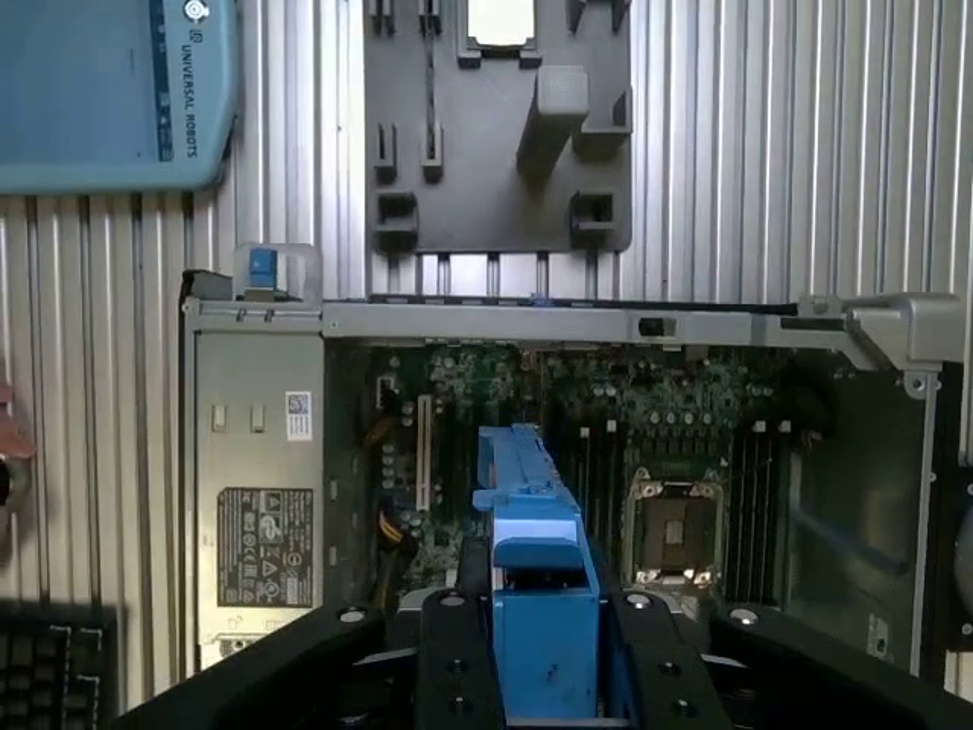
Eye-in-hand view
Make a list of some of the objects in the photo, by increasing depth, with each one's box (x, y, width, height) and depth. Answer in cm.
- black keyboard: [0, 605, 114, 125], 45.0 cm
- open computer chassis: [182, 278, 780, 399], 46.5 cm
- dark gray plastic tray: [363, 0, 269, 252], 46.6 cm

